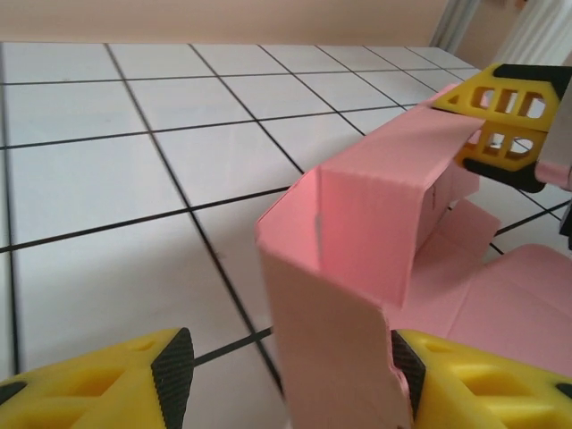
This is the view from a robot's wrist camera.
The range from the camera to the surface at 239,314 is 0.187 m.
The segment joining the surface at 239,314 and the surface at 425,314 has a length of 0.111 m.
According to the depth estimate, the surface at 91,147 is 0.265 m from the camera.
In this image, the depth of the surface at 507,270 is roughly 0.249 m.
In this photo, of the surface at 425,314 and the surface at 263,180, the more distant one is the surface at 263,180.
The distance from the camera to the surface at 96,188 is 0.235 m.
